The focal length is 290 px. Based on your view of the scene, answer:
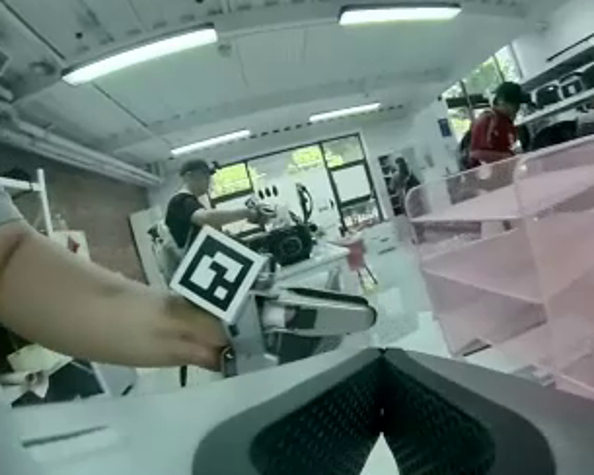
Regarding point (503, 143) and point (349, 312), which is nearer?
point (349, 312)

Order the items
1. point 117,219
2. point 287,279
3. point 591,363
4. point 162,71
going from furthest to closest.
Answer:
1. point 117,219
2. point 162,71
3. point 287,279
4. point 591,363

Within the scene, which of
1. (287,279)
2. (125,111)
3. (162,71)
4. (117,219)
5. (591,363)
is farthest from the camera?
(117,219)

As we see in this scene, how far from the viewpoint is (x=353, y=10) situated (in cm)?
189.7

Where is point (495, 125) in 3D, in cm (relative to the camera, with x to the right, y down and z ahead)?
(145.6, -84.6, 176.7)

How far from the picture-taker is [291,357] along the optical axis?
0.320 metres

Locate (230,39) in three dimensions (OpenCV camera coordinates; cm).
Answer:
(-73.9, -186.7, 258.4)

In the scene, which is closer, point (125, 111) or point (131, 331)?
point (131, 331)

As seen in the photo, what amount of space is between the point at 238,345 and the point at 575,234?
32.5 centimetres

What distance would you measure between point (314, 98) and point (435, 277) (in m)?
4.190

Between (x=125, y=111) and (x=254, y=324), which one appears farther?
(x=125, y=111)

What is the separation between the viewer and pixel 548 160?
0.591 feet

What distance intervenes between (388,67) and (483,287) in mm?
4350

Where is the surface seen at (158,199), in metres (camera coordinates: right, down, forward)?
(-2.600, -0.660, 5.569)

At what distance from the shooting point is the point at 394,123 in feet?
14.576

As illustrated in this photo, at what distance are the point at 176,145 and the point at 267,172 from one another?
156.6 cm

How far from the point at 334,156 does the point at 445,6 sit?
2.974m

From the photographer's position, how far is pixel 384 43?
118.93 inches

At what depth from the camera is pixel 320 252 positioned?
1877 millimetres

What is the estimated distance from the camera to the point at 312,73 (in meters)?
3.575

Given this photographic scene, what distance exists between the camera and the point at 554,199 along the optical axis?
0.596 feet

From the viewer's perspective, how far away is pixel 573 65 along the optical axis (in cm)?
173.1

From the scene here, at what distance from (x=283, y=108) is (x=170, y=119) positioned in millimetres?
1610
